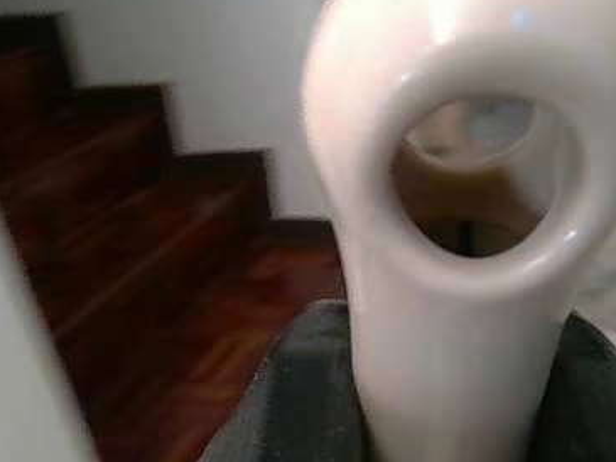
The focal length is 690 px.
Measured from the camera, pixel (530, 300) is 6 cm away.
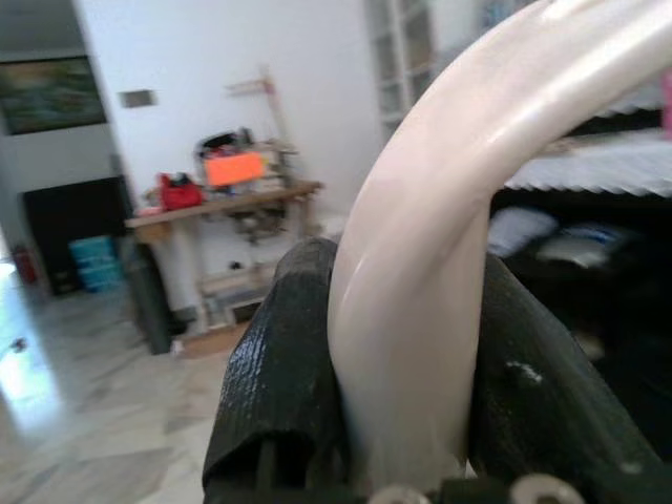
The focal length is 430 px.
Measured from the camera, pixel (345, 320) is 6 cm away.
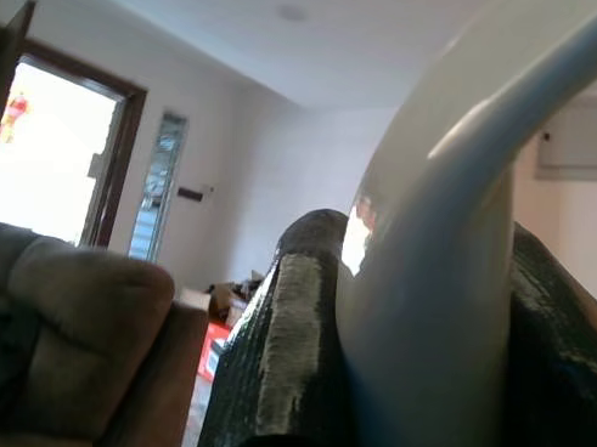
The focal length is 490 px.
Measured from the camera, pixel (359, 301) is 6 cm away.
